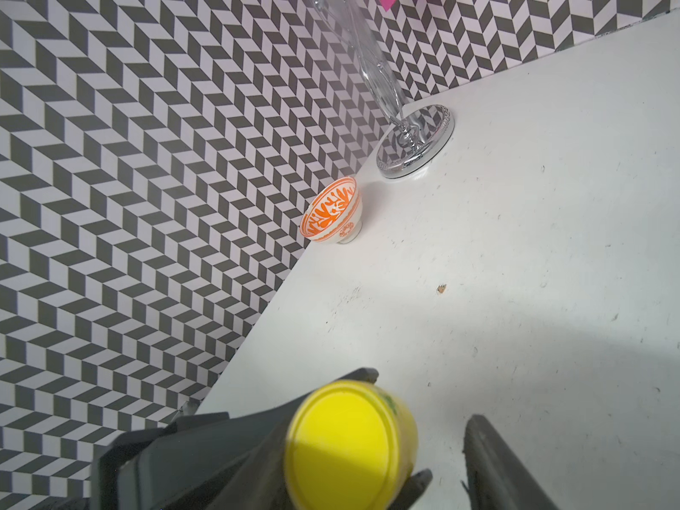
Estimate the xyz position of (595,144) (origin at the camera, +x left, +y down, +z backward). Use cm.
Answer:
(-25.0, -10.1, -25.6)

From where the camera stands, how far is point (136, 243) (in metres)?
0.45

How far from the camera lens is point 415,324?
27.6cm

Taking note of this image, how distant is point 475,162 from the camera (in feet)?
1.16

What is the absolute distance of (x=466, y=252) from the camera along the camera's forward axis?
283 mm

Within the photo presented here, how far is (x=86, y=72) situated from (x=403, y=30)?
495 mm

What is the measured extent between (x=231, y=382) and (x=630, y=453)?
45.0cm

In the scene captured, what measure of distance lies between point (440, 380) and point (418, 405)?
2.7cm

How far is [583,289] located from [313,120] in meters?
0.52

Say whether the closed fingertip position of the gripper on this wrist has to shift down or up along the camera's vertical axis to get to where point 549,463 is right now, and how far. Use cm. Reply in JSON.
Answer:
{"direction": "down", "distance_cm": 6.4}

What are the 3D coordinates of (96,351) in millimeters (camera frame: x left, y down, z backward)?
(347, 131, -447)

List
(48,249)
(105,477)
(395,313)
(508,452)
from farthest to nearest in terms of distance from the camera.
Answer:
(48,249) → (395,313) → (105,477) → (508,452)

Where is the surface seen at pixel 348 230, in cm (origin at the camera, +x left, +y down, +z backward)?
(-1.7, -3.2, -43.0)

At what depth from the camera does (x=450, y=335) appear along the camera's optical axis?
0.24 m

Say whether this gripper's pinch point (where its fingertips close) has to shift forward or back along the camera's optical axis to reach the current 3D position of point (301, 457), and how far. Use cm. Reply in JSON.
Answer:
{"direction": "back", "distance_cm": 2.0}

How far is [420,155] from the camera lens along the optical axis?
1.437ft

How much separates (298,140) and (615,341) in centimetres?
53.8

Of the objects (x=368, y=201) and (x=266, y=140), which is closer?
(x=368, y=201)

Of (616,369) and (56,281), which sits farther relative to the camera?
(56,281)

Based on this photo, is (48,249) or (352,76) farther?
(352,76)

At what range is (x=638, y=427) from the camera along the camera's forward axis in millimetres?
138

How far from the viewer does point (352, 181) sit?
43.3 centimetres

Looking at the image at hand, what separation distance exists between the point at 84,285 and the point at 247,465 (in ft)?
1.59

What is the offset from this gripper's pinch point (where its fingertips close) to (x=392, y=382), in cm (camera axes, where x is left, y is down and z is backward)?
(-3.9, 5.6, -16.3)

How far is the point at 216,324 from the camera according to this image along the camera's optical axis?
1.728 feet

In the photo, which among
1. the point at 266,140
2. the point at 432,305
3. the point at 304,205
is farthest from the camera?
the point at 304,205

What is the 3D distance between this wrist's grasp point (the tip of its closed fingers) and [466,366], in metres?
0.16
